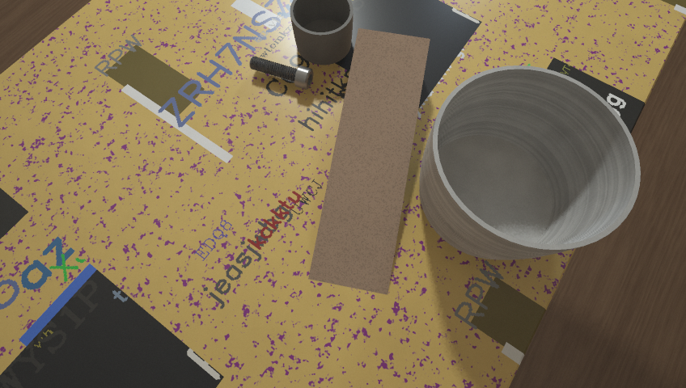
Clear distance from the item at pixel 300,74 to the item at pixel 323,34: 1.4 cm
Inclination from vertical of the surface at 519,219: 90°
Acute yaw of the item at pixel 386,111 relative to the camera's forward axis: 11°
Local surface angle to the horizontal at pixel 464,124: 81°
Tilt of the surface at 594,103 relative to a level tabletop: 88°
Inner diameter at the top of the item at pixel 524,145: 11.6 cm
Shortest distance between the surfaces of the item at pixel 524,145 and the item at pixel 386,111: 0.9 cm
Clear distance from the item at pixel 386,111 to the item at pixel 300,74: 3.5 cm
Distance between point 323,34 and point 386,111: 8.5 cm
